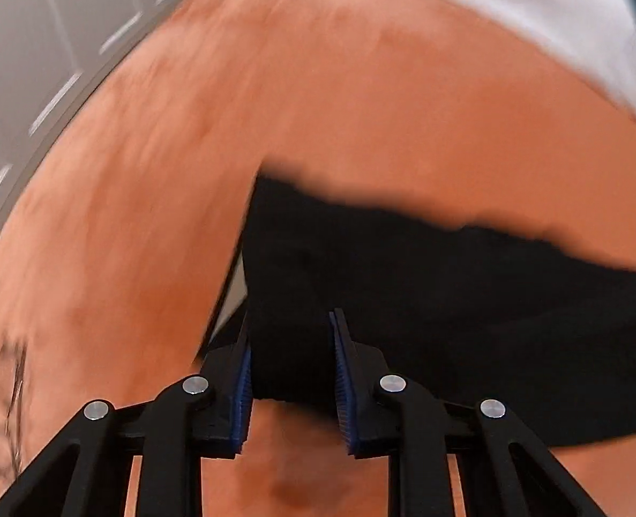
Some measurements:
Distance between the spot at <216, 222> and the spot at <231, 5> please
Use millimeters. -> 382
Say whether the spot at <231, 5> is located less than 160 millimeters from the camera that shot this. Answer yes or no. -> No.
What is the depth value of the spot at <53, 308>? Use millimeters. -> 197
i need the depth for the spot at <197, 249>
Use millimeters. -> 242
Can you see whether the spot at <242, 87> or the spot at <176, 311> is farther from the camera? -> spot at <242, 87>
